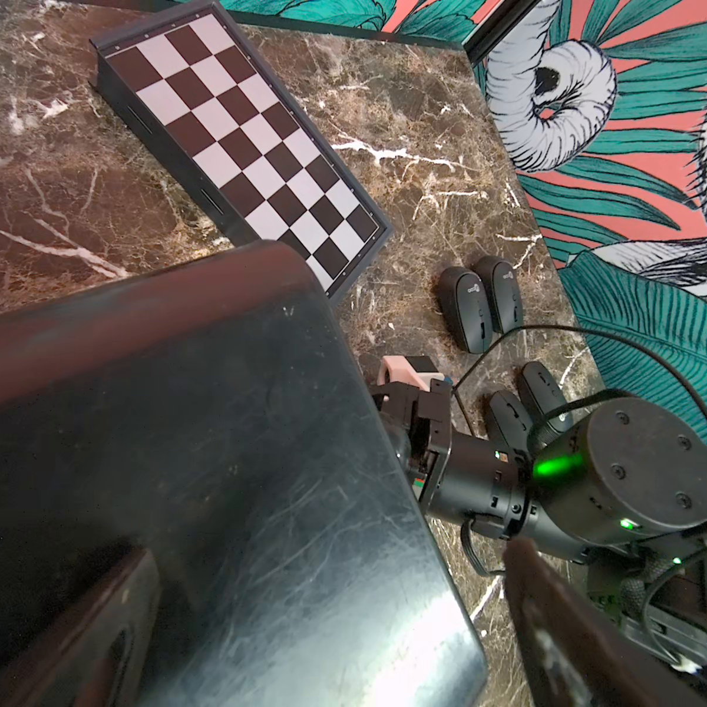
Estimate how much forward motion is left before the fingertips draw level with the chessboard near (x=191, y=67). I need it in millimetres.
308 millimetres
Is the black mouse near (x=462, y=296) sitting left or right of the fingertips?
right
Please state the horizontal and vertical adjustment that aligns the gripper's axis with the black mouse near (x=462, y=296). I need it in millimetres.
right: 145 millimetres, then down: 62 millimetres
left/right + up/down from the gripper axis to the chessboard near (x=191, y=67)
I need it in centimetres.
left: 10.8 centimetres, then up: 12.8 centimetres
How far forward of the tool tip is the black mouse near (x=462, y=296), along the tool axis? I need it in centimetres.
34.0 centimetres
